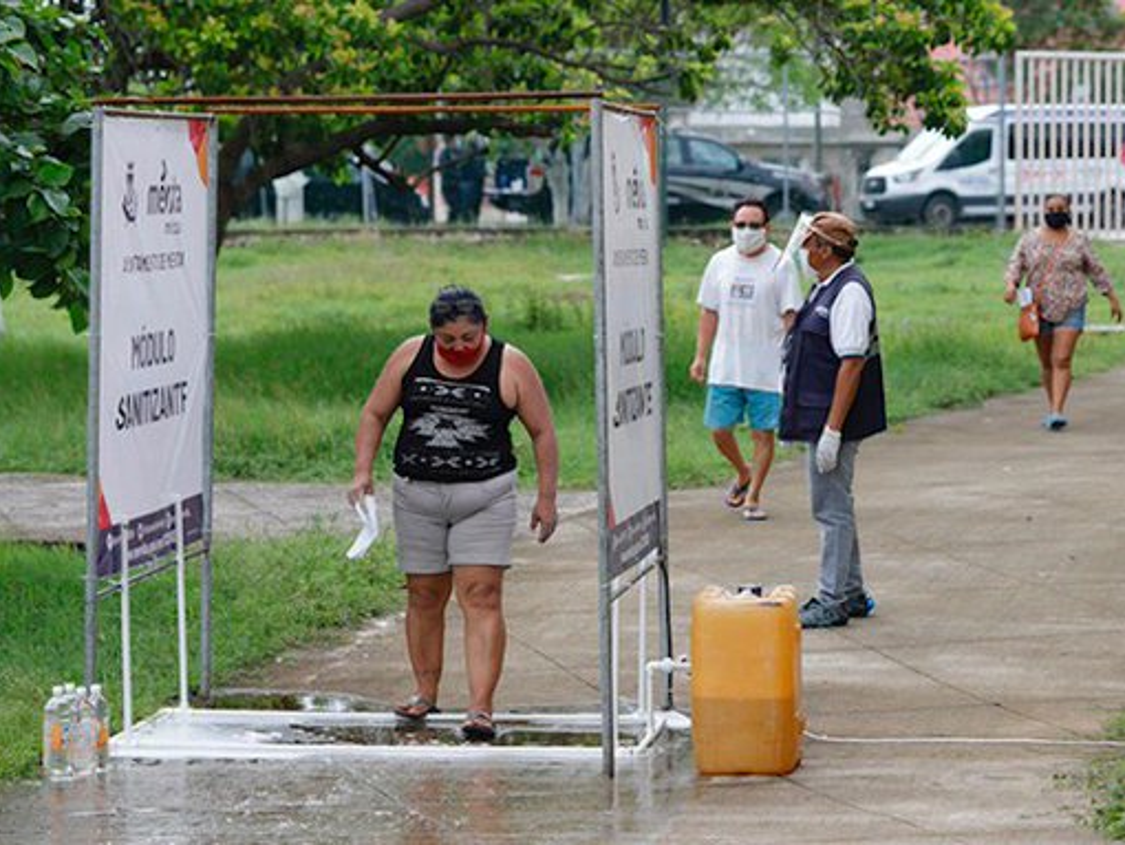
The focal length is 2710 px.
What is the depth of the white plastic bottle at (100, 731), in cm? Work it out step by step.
Opposite edges: (98, 684), (105, 766)
Actual size ~ 28.5 cm
Size in the image = sqrt((105 - 98)**2 + (766 - 684)**2) = 82 px
Distance = focal length * actual size / size in the image = 2710 * 28.5 / 82 = 941.9 cm
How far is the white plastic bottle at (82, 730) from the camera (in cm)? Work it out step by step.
Opposite edges: (82, 685), (84, 775)
Actual size ~ 30.6 cm
Size in the image = sqrt((84 - 82)**2 + (775 - 685)**2) = 90 px
Distance = focal length * actual size / size in the image = 2710 * 30.6 / 90 = 921.4 cm
